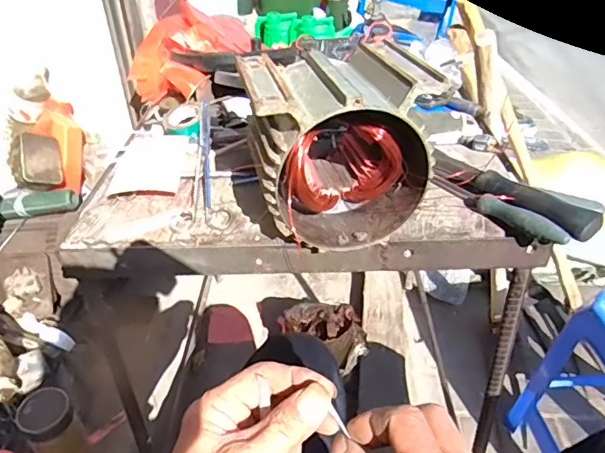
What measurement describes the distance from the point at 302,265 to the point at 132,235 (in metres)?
0.191

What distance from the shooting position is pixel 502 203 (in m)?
0.537

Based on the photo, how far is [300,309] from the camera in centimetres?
108.9

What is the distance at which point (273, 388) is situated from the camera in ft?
1.082

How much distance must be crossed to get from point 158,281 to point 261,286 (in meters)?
0.331

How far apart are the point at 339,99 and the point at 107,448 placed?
0.703 meters

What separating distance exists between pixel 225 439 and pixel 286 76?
1.213 feet

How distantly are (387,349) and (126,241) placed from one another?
2.442 ft

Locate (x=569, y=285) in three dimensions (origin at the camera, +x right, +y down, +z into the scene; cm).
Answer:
(75.0, 16.6, 143.3)

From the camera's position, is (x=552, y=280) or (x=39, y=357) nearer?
(x=39, y=357)

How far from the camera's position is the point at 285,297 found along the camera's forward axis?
1379 mm

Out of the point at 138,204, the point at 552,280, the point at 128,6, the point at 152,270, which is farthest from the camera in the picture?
the point at 552,280

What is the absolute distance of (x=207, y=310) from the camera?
1.343 metres

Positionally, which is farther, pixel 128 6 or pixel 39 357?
pixel 128 6

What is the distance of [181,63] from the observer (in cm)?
80.7

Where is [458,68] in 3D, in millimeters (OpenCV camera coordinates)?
(256, -260, 836)

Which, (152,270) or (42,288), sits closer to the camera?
(42,288)

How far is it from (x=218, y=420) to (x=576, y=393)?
1.356m

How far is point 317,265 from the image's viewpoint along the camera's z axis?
1.822 feet

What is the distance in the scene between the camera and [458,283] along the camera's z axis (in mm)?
1644

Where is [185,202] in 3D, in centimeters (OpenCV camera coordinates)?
(-14.1, -2.9, 61.5)

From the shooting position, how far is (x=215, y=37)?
86.8 centimetres

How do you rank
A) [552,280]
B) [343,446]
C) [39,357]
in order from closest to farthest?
[343,446] → [39,357] → [552,280]
